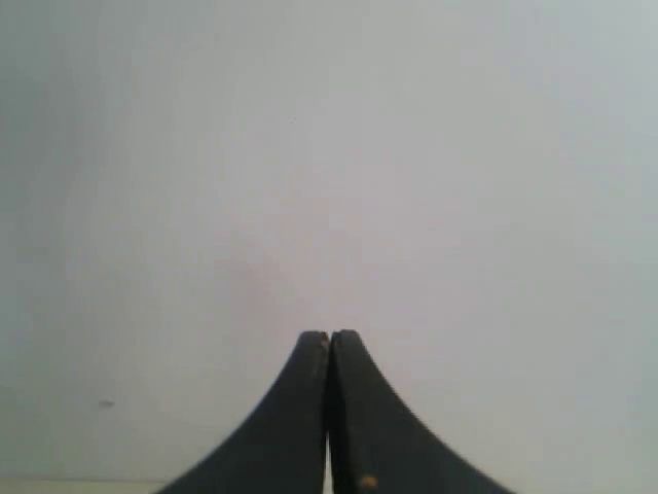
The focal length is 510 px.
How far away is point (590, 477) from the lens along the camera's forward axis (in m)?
0.678

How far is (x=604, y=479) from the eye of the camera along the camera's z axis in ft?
2.220

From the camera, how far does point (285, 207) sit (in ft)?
2.004

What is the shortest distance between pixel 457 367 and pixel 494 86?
35.5 centimetres

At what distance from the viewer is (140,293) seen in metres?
0.643

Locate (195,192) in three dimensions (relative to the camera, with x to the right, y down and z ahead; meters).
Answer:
(-0.158, -0.041, 0.607)

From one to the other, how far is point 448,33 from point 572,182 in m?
0.225

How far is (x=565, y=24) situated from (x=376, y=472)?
61.1 centimetres

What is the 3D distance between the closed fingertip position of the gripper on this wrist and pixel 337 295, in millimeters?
521

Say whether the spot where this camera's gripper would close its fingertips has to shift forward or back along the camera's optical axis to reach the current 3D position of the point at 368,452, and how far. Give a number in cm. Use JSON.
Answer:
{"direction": "back", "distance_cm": 5.0}

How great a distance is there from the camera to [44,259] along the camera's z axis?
25.06 inches

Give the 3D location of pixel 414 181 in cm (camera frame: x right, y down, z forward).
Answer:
(10.4, -5.4, 60.2)

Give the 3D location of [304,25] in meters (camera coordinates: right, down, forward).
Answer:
(-0.025, -0.221, 0.559)

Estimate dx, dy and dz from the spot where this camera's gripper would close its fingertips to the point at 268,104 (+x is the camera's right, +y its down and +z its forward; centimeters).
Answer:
(-6.7, -17.2, 46.0)

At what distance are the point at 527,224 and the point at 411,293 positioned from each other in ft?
0.534

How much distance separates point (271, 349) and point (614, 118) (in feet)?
1.619

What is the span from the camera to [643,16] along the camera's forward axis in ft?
1.821

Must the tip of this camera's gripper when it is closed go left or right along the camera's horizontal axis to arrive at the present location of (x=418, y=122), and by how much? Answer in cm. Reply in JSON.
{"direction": "right", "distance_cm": 10.6}

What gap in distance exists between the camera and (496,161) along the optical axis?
0.595m

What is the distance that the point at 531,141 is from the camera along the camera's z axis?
589 mm

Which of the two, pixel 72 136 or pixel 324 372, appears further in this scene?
pixel 72 136

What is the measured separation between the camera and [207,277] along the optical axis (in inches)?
25.00

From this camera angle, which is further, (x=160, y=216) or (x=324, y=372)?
(x=160, y=216)

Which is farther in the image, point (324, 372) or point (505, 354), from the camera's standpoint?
point (505, 354)

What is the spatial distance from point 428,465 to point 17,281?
707mm
